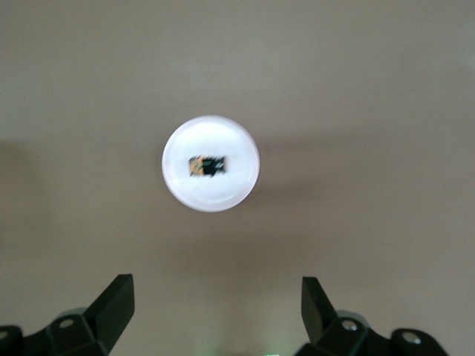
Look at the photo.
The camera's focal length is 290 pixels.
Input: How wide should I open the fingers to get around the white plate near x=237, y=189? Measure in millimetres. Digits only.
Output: 183
